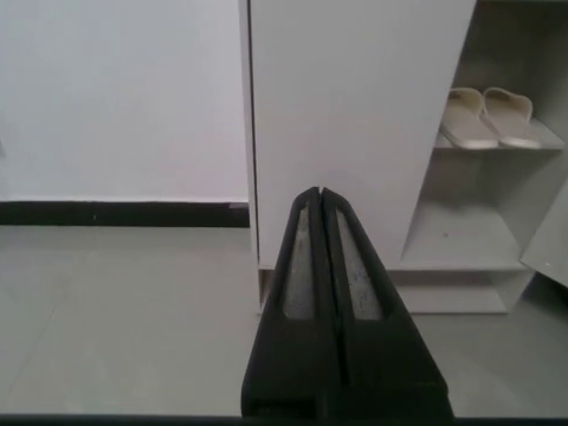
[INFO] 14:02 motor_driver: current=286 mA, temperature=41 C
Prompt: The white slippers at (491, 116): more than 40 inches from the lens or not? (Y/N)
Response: N.

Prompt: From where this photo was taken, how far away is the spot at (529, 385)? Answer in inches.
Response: 25.2 inches.

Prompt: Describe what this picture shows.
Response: A black gripper points toward a white cabinet with an open door, where a pair of pale slippers sits on a shelf, next to a white wall and a grey floor.

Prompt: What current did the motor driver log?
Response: The motor driver logged a current of 286 mA.

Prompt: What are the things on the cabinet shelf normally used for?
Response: Wearing on the feet

